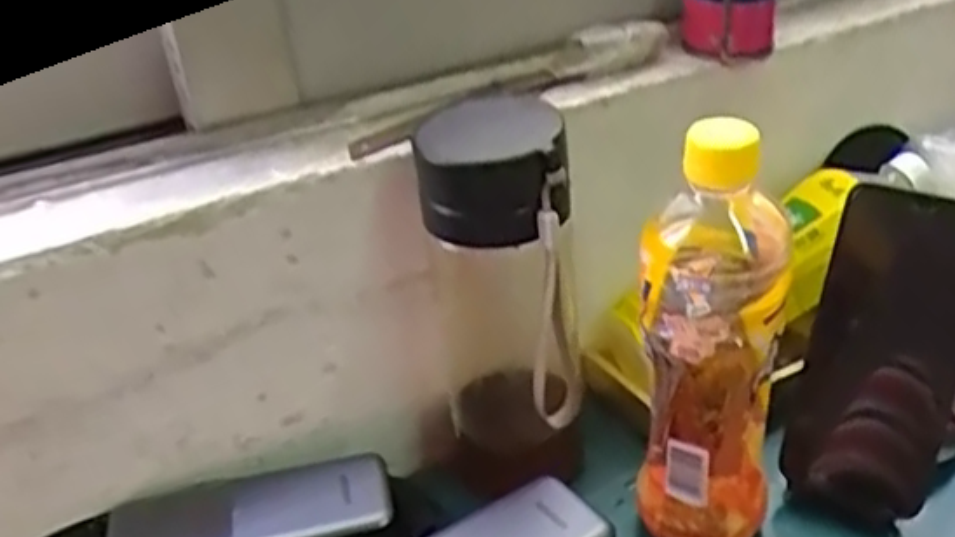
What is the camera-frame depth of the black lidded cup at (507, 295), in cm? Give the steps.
Opposite edges: (484, 95), (528, 479)
True size across the line of sight ~ 19.0 cm
Size in the image = sqrt((528 - 484)**2 + (479 - 95)**2) = 387 px
Focal length ~ 1030 px
Depth = focal length * true size / size in the image = 1030 * 19.0 / 387 = 50.6 cm
